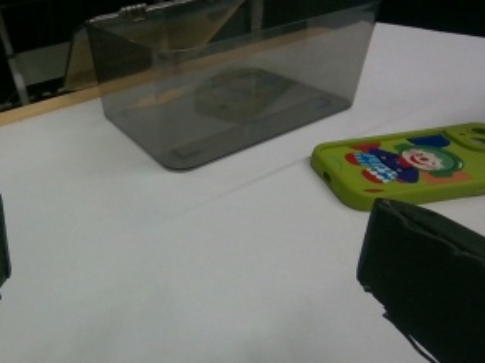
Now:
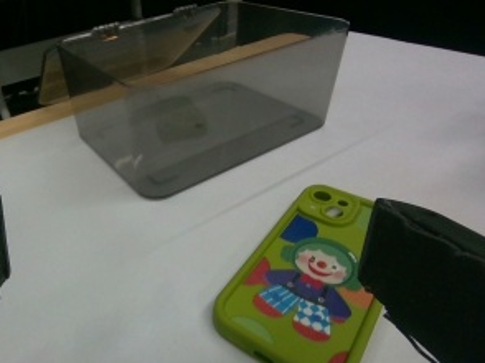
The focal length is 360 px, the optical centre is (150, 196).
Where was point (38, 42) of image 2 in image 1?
[63, 43]
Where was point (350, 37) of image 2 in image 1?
[377, 26]
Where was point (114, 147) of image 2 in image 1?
[139, 121]
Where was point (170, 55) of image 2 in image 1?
[196, 39]
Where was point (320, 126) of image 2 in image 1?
[348, 107]
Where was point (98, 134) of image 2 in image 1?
[123, 110]
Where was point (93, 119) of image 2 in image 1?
[119, 99]
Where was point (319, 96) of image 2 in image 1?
[348, 75]
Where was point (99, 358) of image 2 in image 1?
[122, 312]
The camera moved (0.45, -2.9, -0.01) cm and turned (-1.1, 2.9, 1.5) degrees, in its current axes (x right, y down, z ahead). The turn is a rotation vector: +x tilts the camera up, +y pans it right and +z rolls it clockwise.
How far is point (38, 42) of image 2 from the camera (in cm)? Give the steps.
Match in image 1: (63, 43)
Lens distortion: small
Corrected for the turn = (63, 43) rotated by (1.1, -2.9, -1.5) degrees = (38, 35)
Shift in y = 35 - 42 = -7 px, too small to triangulate
Depth ≈ 161.7 cm
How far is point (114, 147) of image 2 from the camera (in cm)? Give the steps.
Match in image 1: (139, 121)
Lens distortion: small
Corrected for the turn = (139, 121) rotated by (1.1, -2.9, -1.5) degrees = (119, 114)
Shift in y = 114 - 147 = -33 px
Pixels from centre = 114 - 196 = -82 px
Depth = (focal length · move down - pixels from centre · move ahead) / shift = (360 · (-2.9) - (-82) · (-0.01)) / (-33) = (-1044 - 0.82) / (-33) = -1044.82 / (-33) = 31.7 cm
